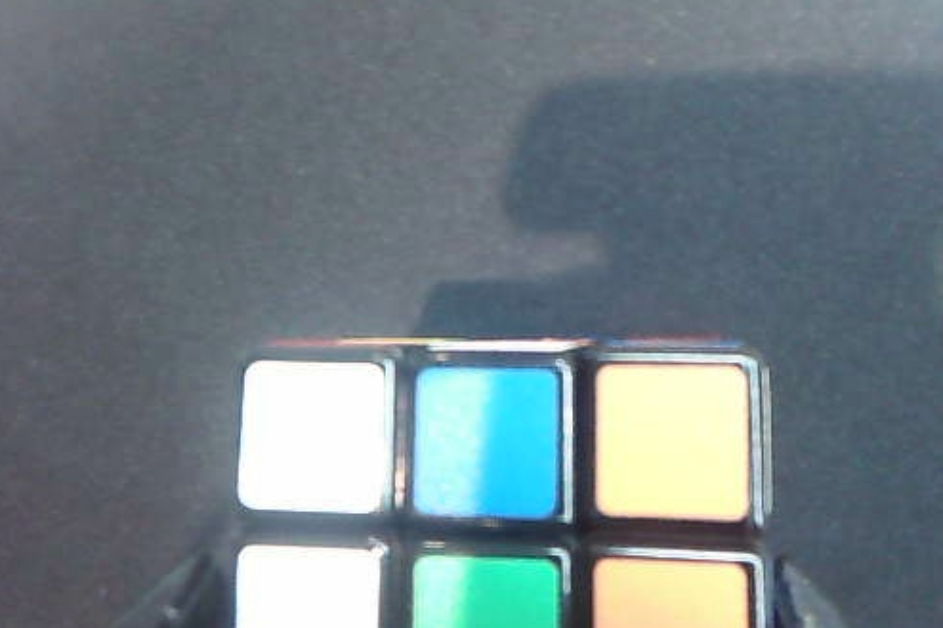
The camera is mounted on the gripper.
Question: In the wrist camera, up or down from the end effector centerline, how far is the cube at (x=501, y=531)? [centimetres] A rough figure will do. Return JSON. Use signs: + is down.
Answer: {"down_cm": -1}

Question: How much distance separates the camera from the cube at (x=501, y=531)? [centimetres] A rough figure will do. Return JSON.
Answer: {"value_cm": 9}

